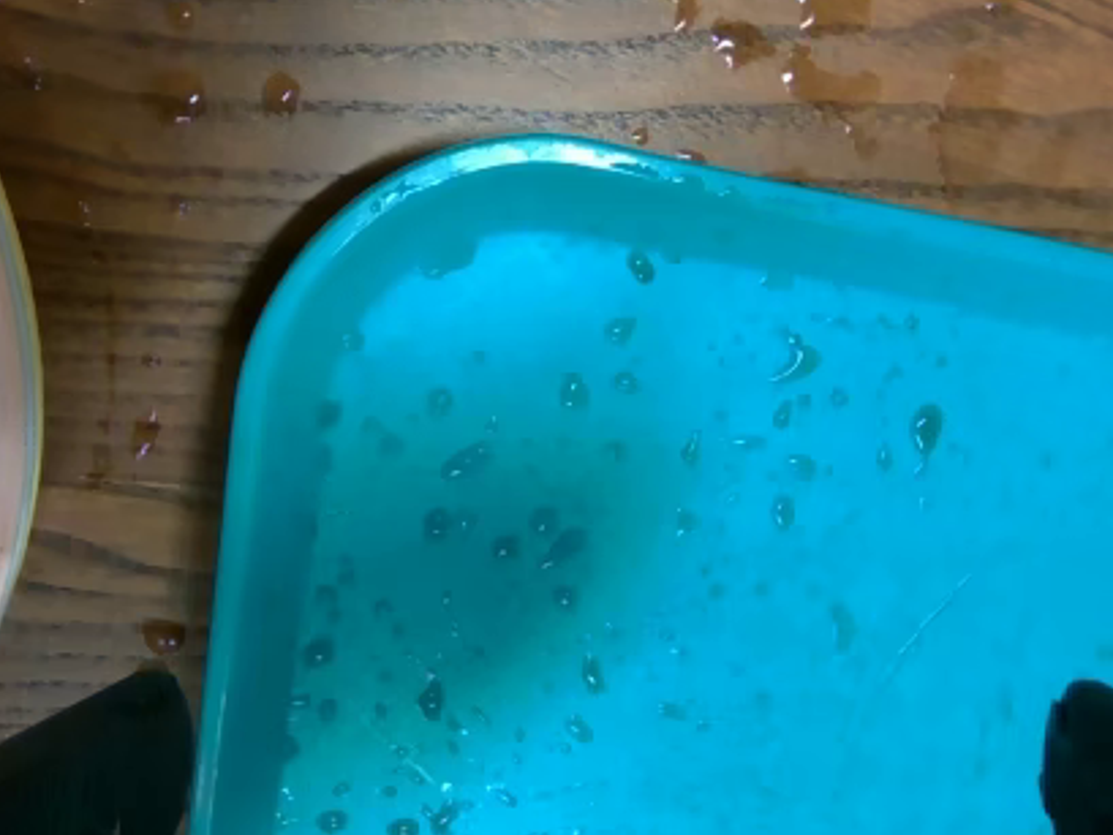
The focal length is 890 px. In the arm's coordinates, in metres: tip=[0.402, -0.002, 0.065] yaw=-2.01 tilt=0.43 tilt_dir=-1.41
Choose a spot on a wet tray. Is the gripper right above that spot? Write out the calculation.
Wet tray: at (744, 469)
Spot straight below the gripper: (475, 515)
Offset right in the image ≈ 0.055 m
Offset up in the image ≈ 0.004 m
Image right, in the arm's axes = (cos(yaw), sin(yaw)) = (cos(-2.01), sin(-2.01)) = (-0.425, -0.905)
Image up, in the arm's axes = (-sin(yaw), cos(yaw)) = (0.905, -0.425)
Move = offset right · image right + offset up · image up = 0.055 · (-0.425, -0.905) + 0.004 · (0.905, -0.425) = (-0.020, -0.051) m
Target = tip + move = (0.402, -0.002) + (-0.020, -0.051) = (0.382, -0.053) m
Length of the move = √((-0.020)² + (-0.051)²) = 0.055 m
Lined up (within 0.02 m)? 0.055 ≥ 0.02, so no
